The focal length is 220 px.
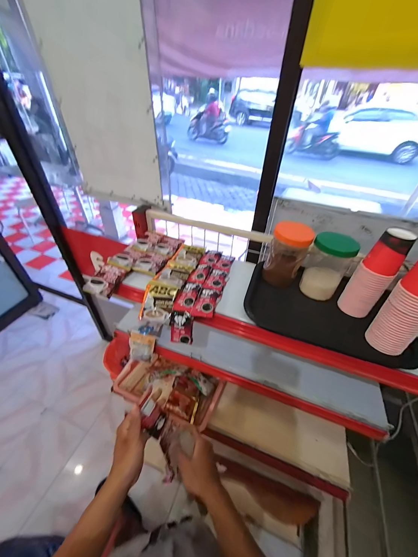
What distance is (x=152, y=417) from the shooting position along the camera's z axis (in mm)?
452

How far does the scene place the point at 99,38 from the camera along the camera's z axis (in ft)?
1.85

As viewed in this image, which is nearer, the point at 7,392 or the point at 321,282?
the point at 321,282

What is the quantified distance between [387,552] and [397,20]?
1.33 metres

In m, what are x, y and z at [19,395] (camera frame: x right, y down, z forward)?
(-1.268, 0.786, 1.463)

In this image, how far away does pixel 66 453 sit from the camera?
1.28m

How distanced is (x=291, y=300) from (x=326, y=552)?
44.05 inches

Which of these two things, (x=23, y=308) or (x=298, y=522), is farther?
(x=23, y=308)

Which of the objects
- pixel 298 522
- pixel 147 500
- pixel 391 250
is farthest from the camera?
pixel 147 500

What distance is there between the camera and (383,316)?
45.9cm

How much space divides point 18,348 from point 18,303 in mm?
494

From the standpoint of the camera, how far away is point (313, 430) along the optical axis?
2.721ft

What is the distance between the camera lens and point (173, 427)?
518 mm

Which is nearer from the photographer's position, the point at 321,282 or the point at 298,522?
the point at 321,282

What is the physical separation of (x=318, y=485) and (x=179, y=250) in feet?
3.00

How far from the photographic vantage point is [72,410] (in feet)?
4.66

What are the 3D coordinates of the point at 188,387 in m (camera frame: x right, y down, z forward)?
(-0.073, 0.396, 0.796)

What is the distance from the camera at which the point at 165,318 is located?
54.2 centimetres

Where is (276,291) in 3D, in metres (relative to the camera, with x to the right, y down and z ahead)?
(0.216, 0.041, 0.699)

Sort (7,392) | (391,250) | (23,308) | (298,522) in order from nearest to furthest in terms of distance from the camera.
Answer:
(391,250) → (298,522) → (7,392) → (23,308)

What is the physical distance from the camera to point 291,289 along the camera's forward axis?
2.212 ft

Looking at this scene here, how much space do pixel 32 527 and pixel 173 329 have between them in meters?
1.46

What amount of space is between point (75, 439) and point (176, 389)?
106.6cm
